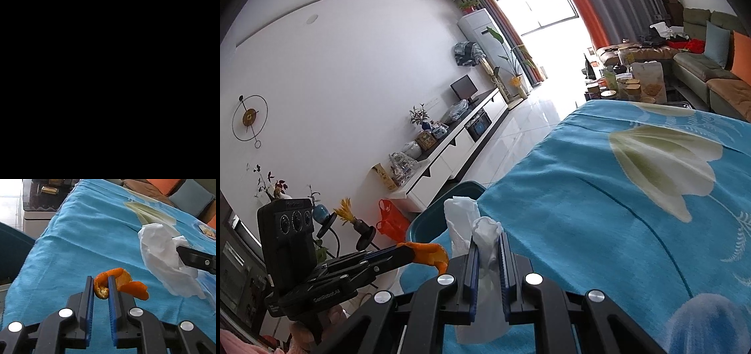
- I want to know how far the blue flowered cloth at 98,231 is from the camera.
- 25.8 centimetres
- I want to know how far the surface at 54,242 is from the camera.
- 20.8 centimetres
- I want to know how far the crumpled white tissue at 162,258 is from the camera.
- 16.1 centimetres
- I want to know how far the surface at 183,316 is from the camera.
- 20.9 centimetres
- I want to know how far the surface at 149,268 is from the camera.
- 16.9 centimetres
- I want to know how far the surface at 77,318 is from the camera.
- 8.4 centimetres
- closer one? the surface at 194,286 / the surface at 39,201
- the surface at 194,286
